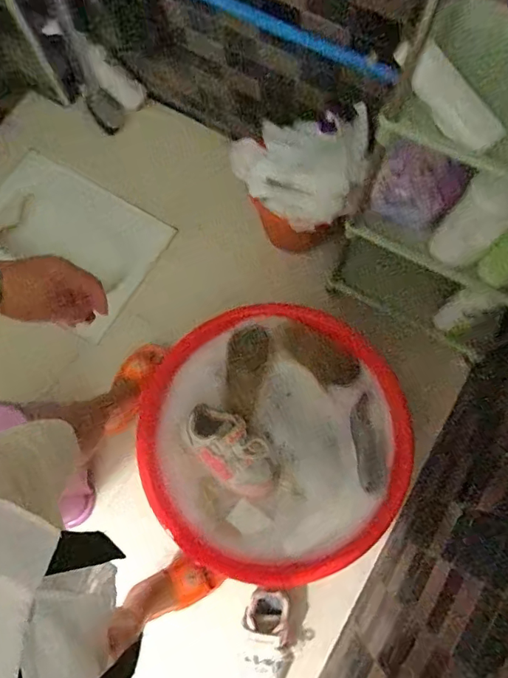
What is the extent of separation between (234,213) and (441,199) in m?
0.626

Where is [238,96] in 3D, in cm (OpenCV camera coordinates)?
(-4.1, -62.5, 120.1)

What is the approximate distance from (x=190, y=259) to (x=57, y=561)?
1.115m

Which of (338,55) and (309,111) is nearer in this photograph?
(338,55)

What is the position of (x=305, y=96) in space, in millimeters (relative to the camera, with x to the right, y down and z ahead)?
(125, -593, 1140)

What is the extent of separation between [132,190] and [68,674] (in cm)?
128.8

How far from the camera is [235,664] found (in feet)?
3.149

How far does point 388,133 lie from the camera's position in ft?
2.084

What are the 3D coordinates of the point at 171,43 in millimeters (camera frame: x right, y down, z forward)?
(-204, -731, 1155)

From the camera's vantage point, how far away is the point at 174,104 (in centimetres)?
129.3

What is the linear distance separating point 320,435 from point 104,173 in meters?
0.987

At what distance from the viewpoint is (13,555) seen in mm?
208

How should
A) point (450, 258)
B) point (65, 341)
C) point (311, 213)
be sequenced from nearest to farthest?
point (450, 258), point (311, 213), point (65, 341)

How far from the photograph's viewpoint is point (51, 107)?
1.333 m

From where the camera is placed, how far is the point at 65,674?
0.991ft

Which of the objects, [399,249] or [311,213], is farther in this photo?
[311,213]

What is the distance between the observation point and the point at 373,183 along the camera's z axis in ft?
2.838

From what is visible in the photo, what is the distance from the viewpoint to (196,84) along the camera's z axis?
4.007 ft

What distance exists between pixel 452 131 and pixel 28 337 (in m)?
1.190

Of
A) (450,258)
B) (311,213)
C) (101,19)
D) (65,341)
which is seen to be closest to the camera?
(450,258)

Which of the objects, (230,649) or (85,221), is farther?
(85,221)

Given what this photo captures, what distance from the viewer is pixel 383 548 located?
1.052 m

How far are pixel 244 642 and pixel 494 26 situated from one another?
1.188 metres
